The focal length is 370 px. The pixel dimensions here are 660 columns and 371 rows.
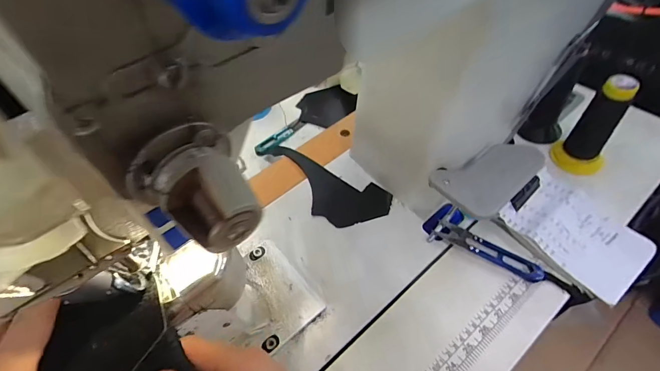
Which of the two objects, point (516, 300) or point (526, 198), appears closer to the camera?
point (516, 300)

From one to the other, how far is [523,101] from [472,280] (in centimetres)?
19.9

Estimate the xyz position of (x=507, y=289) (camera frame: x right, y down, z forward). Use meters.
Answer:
(0.193, 0.114, 0.401)

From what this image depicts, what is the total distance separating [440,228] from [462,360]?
14.7cm

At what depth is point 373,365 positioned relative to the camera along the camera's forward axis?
358 millimetres

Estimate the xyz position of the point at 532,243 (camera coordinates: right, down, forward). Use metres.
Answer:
(0.232, 0.067, 0.422)

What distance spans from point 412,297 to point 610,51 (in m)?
0.509

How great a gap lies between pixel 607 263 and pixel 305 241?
0.438m

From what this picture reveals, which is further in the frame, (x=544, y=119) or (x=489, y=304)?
(x=544, y=119)

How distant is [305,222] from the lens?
44.1cm

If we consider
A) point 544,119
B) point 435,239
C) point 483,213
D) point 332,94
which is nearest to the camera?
point 483,213

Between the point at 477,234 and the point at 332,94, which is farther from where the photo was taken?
the point at 332,94

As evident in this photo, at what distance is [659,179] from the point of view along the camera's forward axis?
48.4cm

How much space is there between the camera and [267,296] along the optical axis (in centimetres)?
38.3

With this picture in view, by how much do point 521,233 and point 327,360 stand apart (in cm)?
26.5

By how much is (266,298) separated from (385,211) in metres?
0.177

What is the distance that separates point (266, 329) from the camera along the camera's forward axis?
0.365m

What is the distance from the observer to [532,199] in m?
0.450

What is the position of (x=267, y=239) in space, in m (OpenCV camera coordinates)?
(-0.072, 0.063, 0.426)

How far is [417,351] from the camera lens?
36.3 cm

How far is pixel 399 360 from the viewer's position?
357 mm

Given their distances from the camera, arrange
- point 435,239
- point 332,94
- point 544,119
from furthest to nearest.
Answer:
point 332,94 > point 544,119 > point 435,239

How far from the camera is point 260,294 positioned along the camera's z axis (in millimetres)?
382
